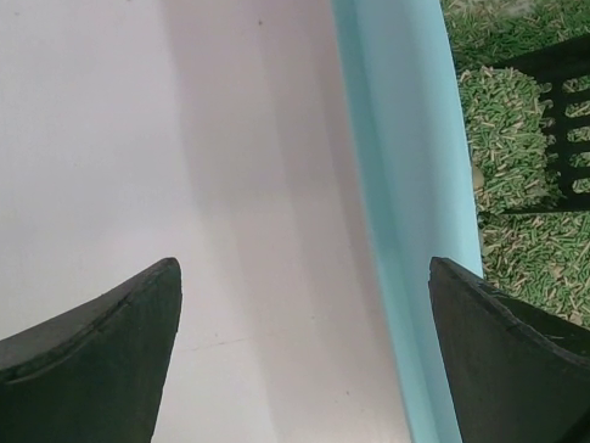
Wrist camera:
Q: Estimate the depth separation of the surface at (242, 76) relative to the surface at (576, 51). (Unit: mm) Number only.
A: 71
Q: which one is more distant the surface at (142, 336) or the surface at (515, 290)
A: surface at (515, 290)
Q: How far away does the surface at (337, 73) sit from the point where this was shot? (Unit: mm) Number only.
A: 359
